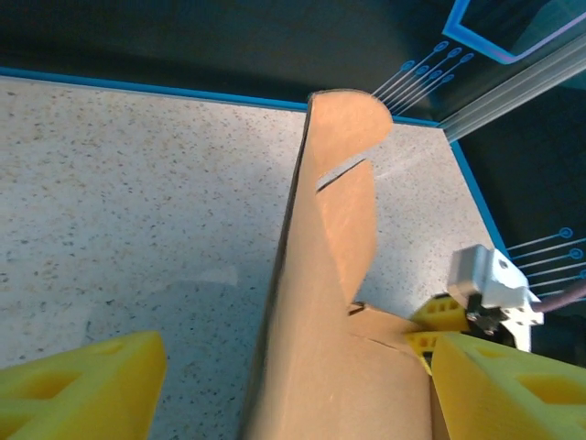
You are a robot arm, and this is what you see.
Question: How far back from the lens is point (120, 96)? Measure in inches.
Answer: 11 inches

Question: When you look at this photo, can you tell me which of the two, point (143, 25) or point (556, 59), is positioned farther away from the camera that took it?
Answer: Point (556, 59)

Question: Out of point (356, 66) and point (135, 192), which one is the farther away?
Answer: Point (356, 66)

Question: Estimate the camera's range to point (82, 158). Measure in inches.
Answer: 10 inches

